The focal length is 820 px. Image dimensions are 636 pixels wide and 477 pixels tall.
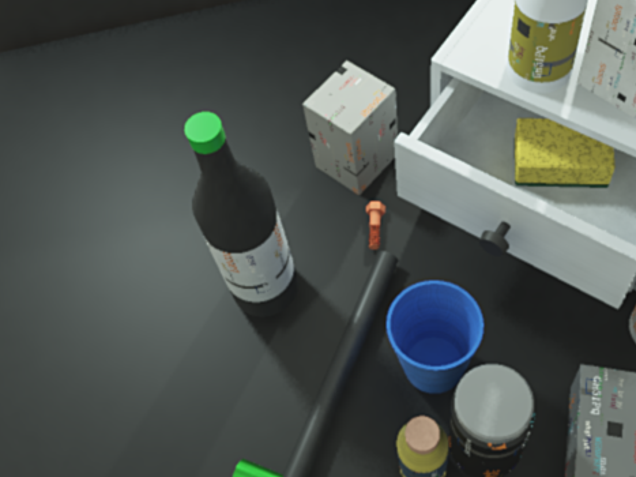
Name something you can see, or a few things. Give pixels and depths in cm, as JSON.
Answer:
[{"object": "bolt", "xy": [375, 222], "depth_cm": 94.3}, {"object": "bottle", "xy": [549, 12], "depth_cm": 65.7}, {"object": "jar", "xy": [490, 421], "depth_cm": 69.6}, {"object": "cup", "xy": [435, 333], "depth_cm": 87.2}]

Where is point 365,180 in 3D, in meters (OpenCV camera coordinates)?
(0.056, -0.069, 0.971)

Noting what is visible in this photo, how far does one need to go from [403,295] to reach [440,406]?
0.136 meters

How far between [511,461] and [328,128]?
39.2cm

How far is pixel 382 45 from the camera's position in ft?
3.579

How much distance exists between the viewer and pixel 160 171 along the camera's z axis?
103.3cm

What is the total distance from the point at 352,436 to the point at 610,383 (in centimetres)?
25.9

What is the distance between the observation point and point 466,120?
86.8cm

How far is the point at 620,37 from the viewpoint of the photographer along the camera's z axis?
664mm

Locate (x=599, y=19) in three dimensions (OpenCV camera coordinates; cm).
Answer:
(23.2, -18.0, 66.7)

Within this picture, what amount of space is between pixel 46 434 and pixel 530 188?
56.5 cm

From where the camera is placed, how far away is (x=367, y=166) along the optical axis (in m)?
0.952

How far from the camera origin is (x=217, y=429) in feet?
2.831

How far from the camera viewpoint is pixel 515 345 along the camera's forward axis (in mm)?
869

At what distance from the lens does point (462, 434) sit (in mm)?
714
